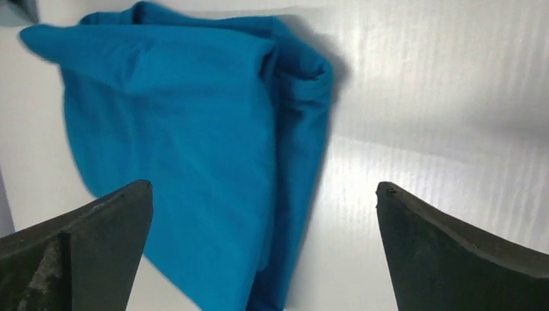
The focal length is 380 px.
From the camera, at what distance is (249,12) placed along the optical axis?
23.1cm

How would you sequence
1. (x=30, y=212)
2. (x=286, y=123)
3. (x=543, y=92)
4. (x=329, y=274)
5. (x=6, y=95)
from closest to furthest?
(x=543, y=92) < (x=286, y=123) < (x=329, y=274) < (x=6, y=95) < (x=30, y=212)

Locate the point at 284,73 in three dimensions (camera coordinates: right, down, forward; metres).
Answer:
(0.005, -0.045, 0.208)

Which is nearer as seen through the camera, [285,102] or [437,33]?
[437,33]

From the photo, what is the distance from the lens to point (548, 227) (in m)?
0.161

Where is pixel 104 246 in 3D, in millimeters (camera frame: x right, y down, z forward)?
(-48, 26, 109)

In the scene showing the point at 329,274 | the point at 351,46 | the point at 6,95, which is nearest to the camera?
the point at 351,46

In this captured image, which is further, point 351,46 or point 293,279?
point 293,279

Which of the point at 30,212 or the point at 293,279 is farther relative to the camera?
the point at 30,212

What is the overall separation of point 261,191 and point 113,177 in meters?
0.189

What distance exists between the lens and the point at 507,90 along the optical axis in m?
0.156

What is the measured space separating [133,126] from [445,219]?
26.0cm

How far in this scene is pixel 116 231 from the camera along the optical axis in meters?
0.116

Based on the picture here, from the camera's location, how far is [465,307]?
79mm

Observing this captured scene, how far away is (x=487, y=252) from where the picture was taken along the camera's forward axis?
79 millimetres

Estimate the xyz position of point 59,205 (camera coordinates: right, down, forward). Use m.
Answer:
(-0.297, 0.068, 0.528)

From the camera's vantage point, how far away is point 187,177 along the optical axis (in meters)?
0.276

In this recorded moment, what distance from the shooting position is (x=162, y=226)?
324 mm

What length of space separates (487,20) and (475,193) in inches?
3.03

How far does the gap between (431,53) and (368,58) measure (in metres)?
0.031

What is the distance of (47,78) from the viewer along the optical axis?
0.445 meters

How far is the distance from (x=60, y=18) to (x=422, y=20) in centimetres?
37.2

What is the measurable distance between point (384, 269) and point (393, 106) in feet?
0.309
